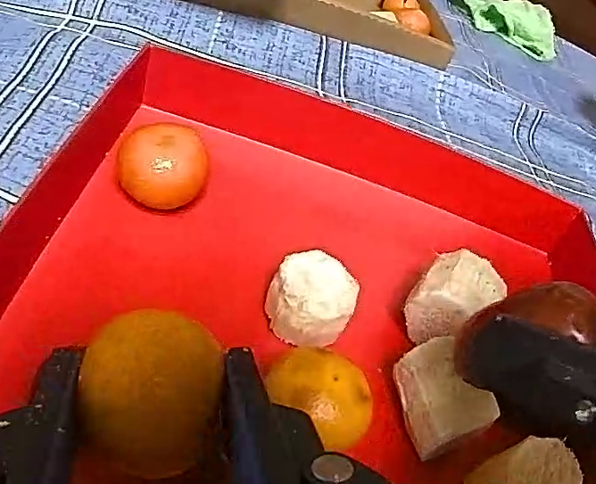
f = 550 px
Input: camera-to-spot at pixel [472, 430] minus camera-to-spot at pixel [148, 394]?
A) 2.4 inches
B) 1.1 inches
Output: A
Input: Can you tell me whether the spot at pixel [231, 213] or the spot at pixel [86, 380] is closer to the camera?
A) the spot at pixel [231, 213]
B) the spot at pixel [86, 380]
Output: B
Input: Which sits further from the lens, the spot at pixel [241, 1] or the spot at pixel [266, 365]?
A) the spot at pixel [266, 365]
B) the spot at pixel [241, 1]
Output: B
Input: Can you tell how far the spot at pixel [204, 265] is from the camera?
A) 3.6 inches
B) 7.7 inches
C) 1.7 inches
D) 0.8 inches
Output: B
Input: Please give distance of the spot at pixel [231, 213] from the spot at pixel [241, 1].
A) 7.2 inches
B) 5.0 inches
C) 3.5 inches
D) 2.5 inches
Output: A
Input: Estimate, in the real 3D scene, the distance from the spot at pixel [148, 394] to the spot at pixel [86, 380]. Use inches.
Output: 0.5 inches
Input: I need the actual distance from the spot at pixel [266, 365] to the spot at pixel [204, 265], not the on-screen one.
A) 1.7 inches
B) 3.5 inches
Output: A
